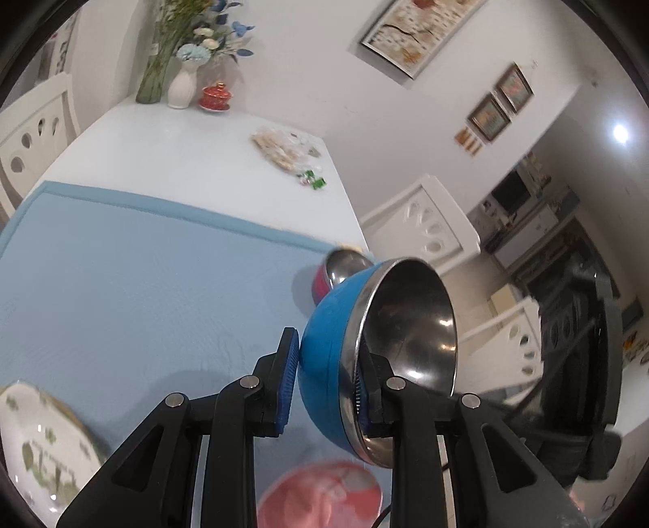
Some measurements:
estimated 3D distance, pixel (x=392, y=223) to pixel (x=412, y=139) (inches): 17
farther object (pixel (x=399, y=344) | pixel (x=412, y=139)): pixel (x=412, y=139)
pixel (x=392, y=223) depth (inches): 34
